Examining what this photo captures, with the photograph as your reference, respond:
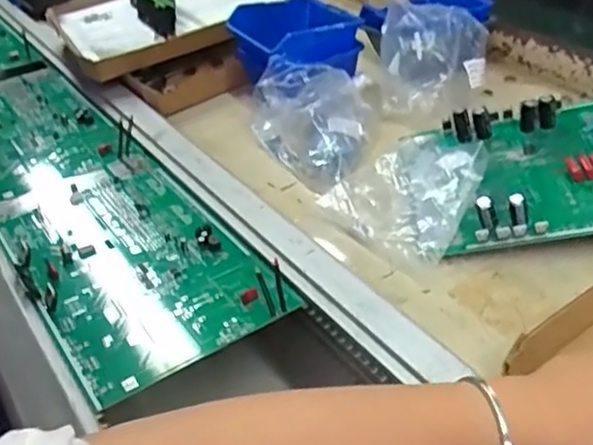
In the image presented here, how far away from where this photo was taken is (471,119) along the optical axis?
0.676m

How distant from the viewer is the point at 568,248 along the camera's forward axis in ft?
1.875

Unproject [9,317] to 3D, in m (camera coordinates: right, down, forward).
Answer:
(-0.339, 0.112, 0.747)

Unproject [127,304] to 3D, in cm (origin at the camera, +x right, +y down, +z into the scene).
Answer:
(-14.5, 7.1, 54.9)

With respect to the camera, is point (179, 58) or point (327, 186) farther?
point (179, 58)

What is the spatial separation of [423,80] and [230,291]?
354mm

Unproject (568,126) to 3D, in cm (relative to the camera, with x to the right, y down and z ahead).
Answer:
(27.5, -9.7, 66.8)

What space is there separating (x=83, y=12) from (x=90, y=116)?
0.301 m

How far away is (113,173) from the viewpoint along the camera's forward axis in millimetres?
720

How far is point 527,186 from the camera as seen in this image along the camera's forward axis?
2.021 feet

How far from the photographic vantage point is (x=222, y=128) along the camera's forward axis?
825 mm

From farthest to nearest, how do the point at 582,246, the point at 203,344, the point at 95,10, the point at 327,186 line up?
the point at 95,10 > the point at 327,186 > the point at 582,246 > the point at 203,344

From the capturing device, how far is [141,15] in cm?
101.8

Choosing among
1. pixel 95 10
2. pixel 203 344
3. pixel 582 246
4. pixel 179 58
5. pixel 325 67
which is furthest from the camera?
pixel 95 10

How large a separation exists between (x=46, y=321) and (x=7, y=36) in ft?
2.650

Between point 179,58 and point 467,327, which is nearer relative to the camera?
point 467,327

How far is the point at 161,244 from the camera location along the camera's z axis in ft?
2.002

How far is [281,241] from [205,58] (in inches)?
16.88

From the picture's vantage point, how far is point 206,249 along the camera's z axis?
0.601 metres

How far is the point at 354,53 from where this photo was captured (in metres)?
0.795

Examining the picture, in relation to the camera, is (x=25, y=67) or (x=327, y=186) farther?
(x=25, y=67)

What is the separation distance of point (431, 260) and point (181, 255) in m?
0.227

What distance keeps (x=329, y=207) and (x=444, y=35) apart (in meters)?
0.271
